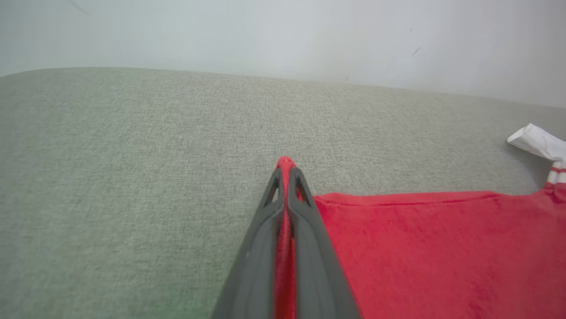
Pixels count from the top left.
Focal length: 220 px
How much distance separates the camera from the spot at (505, 227)? Report lengths in millimetres. Reply in plain English.
The spot at (505, 227) lies at roughly 128 millimetres from the camera.

What is the distance between the spot at (505, 227) and the spot at (73, 154), measured point to point? Report lengths in millimetres. Reply in plain English.
The segment joining the spot at (505, 227) and the spot at (73, 154) has a length of 280 millimetres.

What's the camera depth reading for the spot at (159, 53)? Report lengths in millimetres. Reply in plain English.
The spot at (159, 53) has a depth from the camera of 346 millimetres.

